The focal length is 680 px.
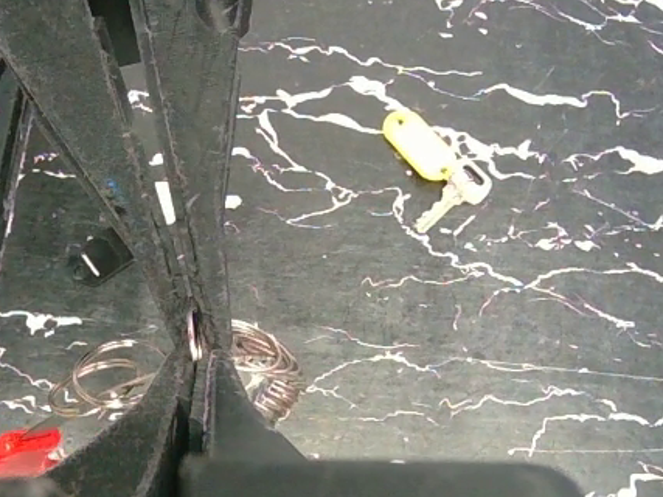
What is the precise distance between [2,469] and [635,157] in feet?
1.23

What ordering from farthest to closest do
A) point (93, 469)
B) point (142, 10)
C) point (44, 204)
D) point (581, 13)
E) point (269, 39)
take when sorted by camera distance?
point (581, 13), point (269, 39), point (44, 204), point (142, 10), point (93, 469)

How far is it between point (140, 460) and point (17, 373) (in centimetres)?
25.3

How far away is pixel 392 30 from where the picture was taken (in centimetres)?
41.6

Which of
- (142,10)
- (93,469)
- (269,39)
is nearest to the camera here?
(93,469)

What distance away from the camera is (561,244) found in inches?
15.04

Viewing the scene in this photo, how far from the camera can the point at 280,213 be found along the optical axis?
0.36m

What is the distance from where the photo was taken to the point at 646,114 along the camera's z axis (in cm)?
42.7

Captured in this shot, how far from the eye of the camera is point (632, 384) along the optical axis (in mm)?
359

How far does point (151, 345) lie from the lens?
0.32 m

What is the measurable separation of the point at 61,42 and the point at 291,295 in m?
0.24

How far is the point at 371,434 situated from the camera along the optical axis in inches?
12.69

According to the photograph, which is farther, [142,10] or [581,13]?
[581,13]

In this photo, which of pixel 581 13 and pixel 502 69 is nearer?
pixel 502 69

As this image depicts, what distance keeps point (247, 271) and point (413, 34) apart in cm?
18.2

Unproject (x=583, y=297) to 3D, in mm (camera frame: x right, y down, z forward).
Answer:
(129, 26, 372)

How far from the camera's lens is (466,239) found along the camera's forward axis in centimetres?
37.2

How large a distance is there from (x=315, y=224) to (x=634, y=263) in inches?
6.80

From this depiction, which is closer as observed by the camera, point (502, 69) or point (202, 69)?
point (202, 69)

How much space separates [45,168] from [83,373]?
0.369 feet

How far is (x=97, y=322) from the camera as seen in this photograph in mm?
315

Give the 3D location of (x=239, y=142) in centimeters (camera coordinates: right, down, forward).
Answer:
(-5.1, -5.8, 36.8)

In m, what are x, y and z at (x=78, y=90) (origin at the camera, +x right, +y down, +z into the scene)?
(-0.045, -0.028, 0.115)
